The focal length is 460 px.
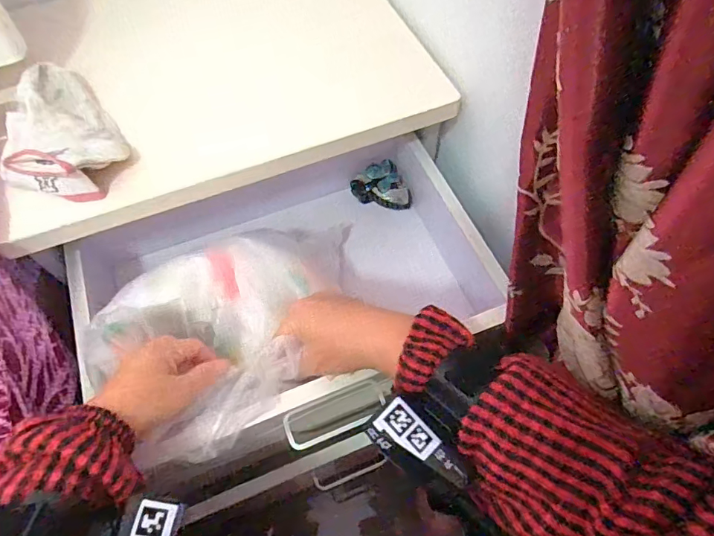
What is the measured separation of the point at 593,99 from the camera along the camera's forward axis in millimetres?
170

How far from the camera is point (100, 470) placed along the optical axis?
271mm

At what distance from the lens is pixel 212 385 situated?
1.210ft

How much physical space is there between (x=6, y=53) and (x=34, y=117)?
0.10 m

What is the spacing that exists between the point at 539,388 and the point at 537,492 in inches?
2.33

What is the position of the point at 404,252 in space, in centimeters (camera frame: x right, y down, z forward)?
(6.0, -1.9, 58.3)

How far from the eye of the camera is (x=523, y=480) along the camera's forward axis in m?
0.27

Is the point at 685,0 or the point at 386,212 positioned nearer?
the point at 685,0

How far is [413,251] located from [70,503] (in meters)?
0.43

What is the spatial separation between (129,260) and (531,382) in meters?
0.49

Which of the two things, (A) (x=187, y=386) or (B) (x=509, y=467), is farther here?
(A) (x=187, y=386)

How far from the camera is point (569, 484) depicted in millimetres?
258

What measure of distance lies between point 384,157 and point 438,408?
0.39m

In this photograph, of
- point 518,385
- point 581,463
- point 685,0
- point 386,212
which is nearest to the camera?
point 685,0

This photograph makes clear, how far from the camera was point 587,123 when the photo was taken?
177mm

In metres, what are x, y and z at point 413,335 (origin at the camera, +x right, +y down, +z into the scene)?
(0.038, 0.045, 0.311)

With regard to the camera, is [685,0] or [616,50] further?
[616,50]

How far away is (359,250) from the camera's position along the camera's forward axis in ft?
1.92

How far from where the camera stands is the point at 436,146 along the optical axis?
0.59 m

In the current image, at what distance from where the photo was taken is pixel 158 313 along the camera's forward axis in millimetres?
409

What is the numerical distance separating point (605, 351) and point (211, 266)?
12.68 inches

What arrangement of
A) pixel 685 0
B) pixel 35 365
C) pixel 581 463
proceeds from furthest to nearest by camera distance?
pixel 35 365 → pixel 581 463 → pixel 685 0

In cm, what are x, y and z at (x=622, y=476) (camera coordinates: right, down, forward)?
(14.3, 11.2, 24.8)
